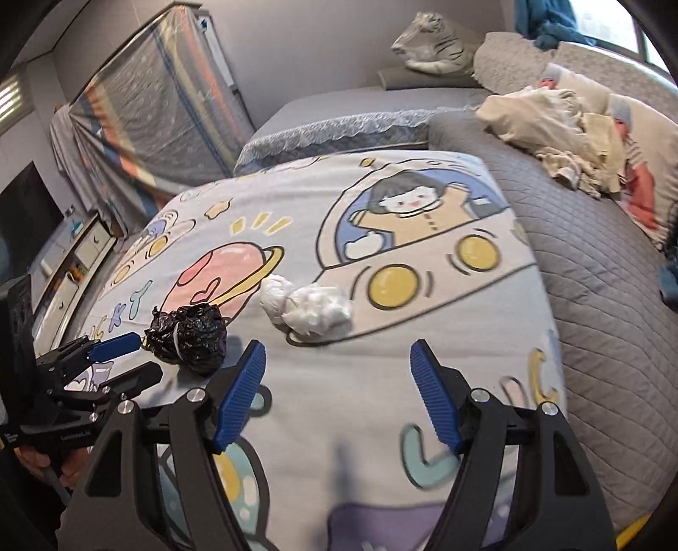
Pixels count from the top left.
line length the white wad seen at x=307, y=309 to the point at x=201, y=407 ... 13.5 centimeters
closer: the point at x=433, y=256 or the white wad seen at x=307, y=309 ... The white wad seen at x=307, y=309
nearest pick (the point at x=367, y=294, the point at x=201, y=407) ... The point at x=201, y=407
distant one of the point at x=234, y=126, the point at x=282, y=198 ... The point at x=234, y=126
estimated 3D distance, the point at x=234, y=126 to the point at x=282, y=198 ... 157.4 centimeters
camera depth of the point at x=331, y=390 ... 17.7 centimeters
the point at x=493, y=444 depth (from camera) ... 4.9 centimeters
